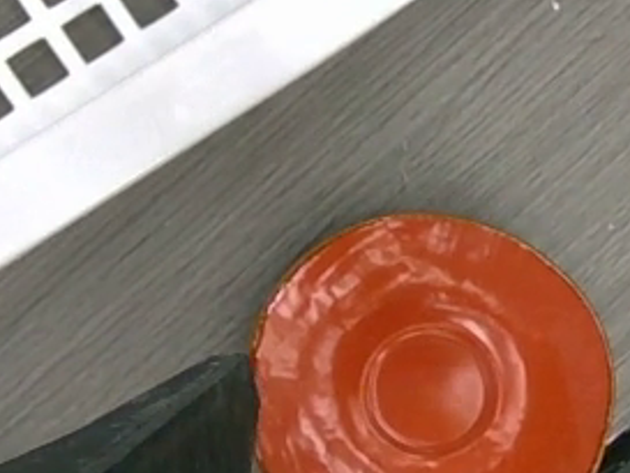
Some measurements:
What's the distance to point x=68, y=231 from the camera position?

Around 34.7 centimeters.

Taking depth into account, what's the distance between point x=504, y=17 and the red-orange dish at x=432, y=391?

Around 12.8 centimeters.

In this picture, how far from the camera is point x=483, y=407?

Around 32.5 centimeters.

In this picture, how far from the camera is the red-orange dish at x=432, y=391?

Around 32.7 centimeters.

